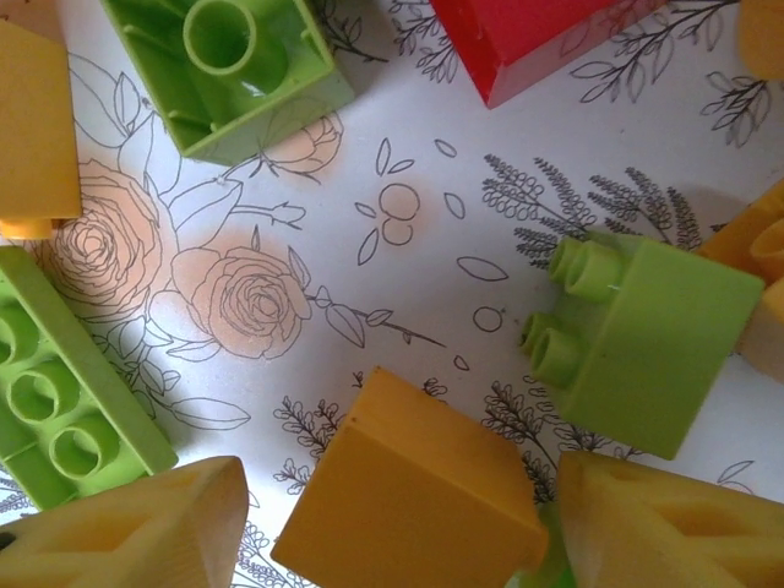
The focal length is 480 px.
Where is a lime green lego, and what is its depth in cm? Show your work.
Pixel: (638, 336)
Opposite edges: (593, 430), (669, 245)
Span in the image = √((669 − 593)² + (430 − 245)²) = 200 px
Actual span ≈ 3.1 cm
Depth = focal length × actual span / span in the image = 480 × 3.1 / 200 = 7.4 cm
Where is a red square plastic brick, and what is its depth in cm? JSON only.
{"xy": [512, 43], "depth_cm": 6.8}
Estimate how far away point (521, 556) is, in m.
0.081
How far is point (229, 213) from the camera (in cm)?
10.9
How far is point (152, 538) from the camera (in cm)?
6.2
